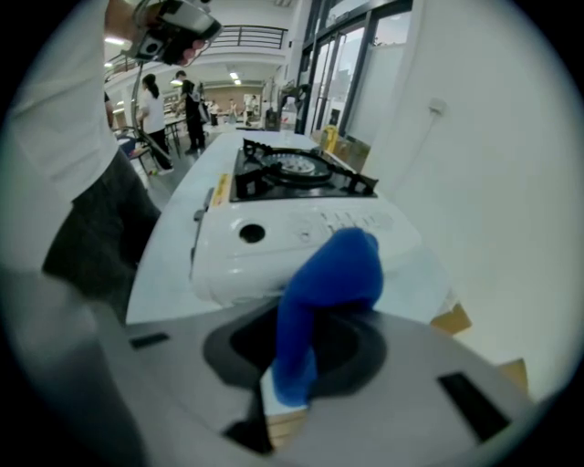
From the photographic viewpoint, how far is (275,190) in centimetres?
15.8

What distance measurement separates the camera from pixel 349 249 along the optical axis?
0.253ft

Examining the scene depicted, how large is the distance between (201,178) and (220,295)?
1.162 feet

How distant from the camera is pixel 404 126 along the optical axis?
64.3 centimetres

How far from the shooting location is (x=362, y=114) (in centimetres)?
130.1

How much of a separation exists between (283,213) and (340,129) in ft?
7.142

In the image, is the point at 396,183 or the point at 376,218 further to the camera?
the point at 396,183

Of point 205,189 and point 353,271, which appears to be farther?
point 205,189

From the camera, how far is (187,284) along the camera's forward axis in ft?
0.461

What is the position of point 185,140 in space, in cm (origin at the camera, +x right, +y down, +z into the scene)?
(-316.3, -254.5, 286.9)

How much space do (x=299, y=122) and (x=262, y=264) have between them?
3740 mm

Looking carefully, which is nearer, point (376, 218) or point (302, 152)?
point (376, 218)

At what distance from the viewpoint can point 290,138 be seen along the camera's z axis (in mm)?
626

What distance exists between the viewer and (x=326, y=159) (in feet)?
0.897

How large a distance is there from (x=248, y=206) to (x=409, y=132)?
111.3cm

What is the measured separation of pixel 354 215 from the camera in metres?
0.145

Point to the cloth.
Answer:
(328, 293)

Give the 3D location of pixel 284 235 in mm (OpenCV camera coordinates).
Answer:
(-10, 6, 111)
